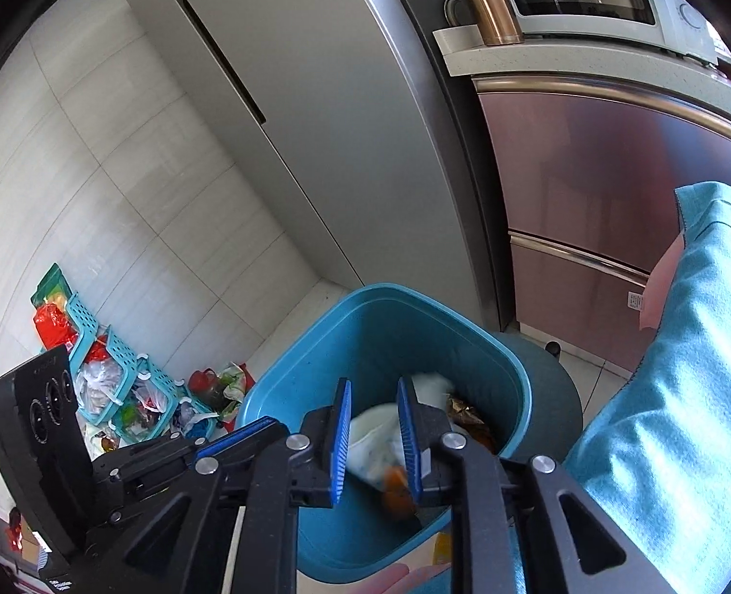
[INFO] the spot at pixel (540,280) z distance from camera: 0.590 m
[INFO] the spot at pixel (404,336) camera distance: 0.275 m
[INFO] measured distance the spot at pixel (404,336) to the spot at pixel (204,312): 1.163 m
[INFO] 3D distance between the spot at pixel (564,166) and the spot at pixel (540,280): 0.298 m
